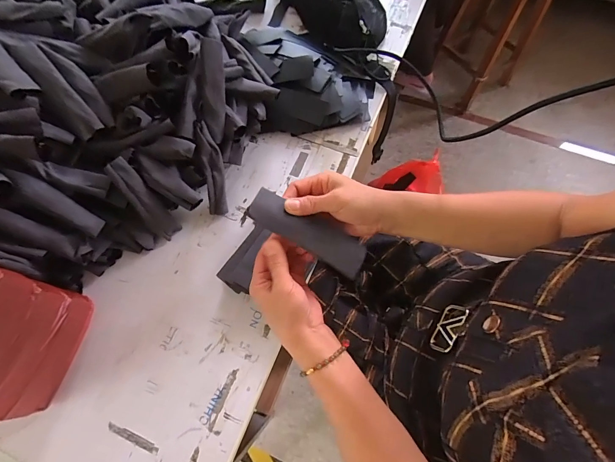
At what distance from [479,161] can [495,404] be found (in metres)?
1.443

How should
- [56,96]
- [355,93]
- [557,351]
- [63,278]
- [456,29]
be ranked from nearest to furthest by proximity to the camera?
[557,351], [56,96], [63,278], [355,93], [456,29]

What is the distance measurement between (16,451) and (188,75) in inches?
22.99

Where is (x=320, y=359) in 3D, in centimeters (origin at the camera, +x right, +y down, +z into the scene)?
(1.4, 13.6, 35.4)

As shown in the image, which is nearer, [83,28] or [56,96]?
[56,96]

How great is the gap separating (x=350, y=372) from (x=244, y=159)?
404 mm

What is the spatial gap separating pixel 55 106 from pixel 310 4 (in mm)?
554

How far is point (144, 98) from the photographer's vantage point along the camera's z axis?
0.484 metres

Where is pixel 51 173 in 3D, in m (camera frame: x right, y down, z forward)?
(-0.346, -0.077, 0.449)

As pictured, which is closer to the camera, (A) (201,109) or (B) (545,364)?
(B) (545,364)

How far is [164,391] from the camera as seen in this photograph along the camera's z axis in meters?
0.480

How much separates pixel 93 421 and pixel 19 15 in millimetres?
595

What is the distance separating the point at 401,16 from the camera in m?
0.707

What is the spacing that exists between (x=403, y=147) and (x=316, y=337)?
131.7cm

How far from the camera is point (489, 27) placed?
1.513 m

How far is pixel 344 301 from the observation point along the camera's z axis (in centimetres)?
56.4

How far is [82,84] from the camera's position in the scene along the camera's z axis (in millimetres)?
480

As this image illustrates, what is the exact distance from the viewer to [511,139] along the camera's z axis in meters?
1.438

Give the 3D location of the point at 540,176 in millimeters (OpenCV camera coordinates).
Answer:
(998, -231, 1421)

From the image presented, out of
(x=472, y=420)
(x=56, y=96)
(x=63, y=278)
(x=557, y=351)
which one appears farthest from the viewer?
(x=63, y=278)

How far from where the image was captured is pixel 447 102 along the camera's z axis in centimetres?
166.8

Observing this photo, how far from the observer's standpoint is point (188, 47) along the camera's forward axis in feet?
1.616

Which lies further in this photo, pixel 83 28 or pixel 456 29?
pixel 456 29
